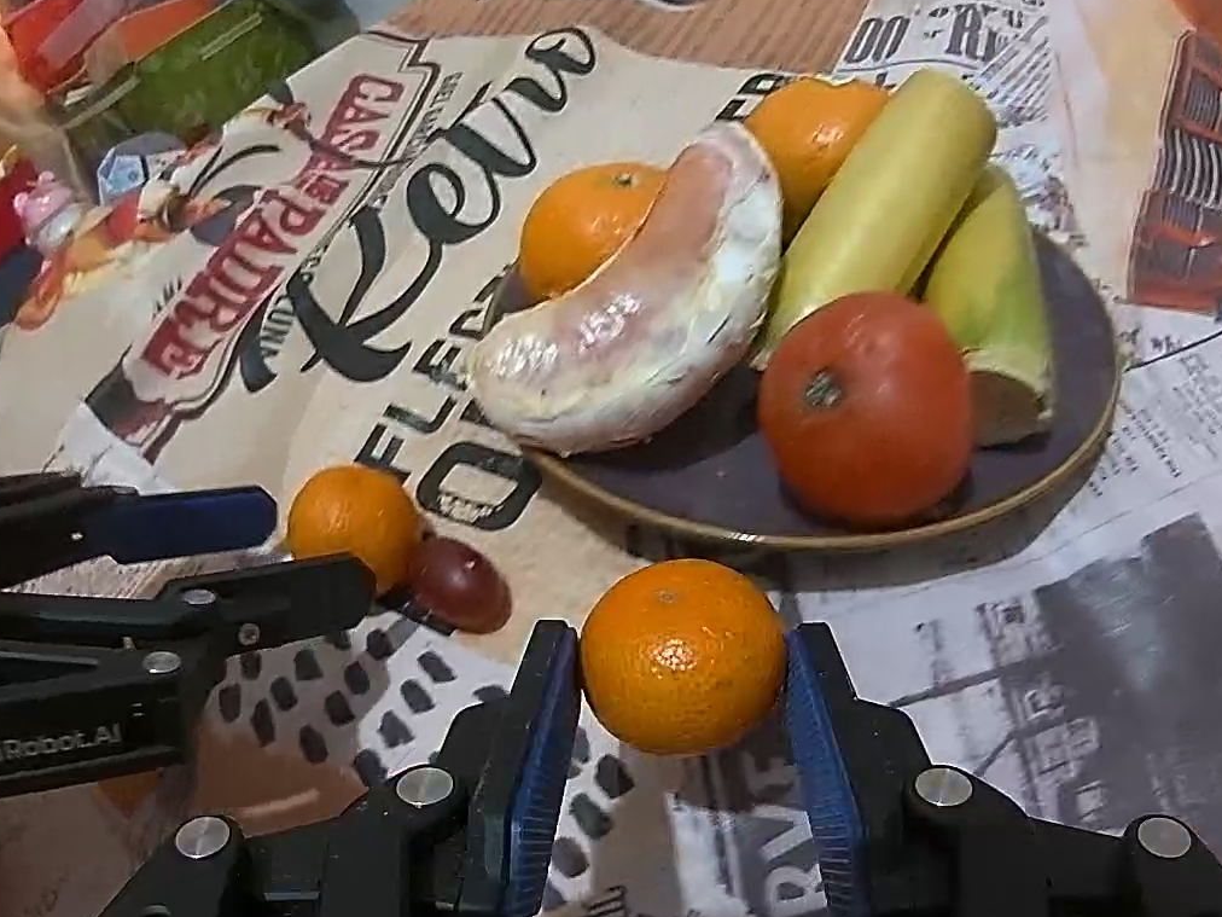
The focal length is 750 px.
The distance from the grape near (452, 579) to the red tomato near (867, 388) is 10.8 centimetres.
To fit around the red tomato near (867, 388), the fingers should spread 4.5 centimetres.
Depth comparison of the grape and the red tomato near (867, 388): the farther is the grape.
